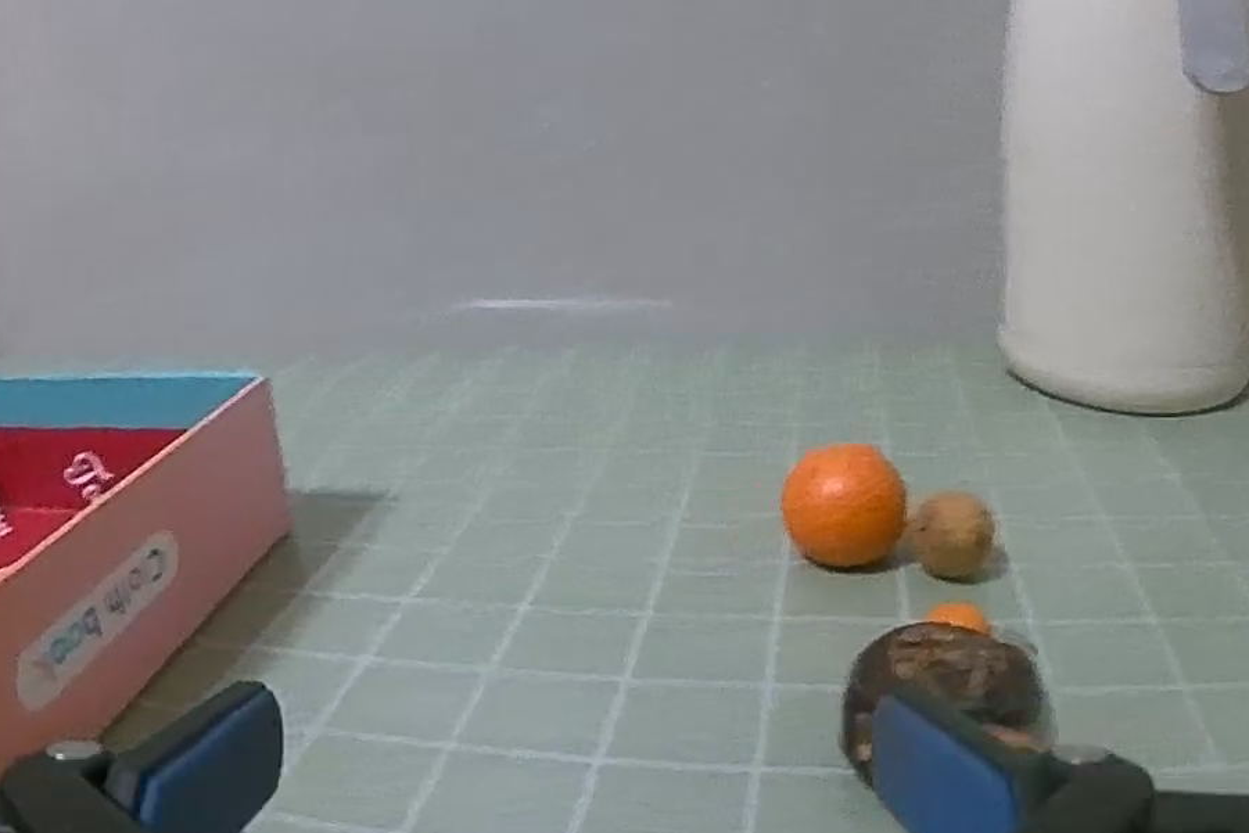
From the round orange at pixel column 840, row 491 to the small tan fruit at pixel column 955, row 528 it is 3.7 centimetres.
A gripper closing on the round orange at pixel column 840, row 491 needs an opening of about 3.9 centimetres.
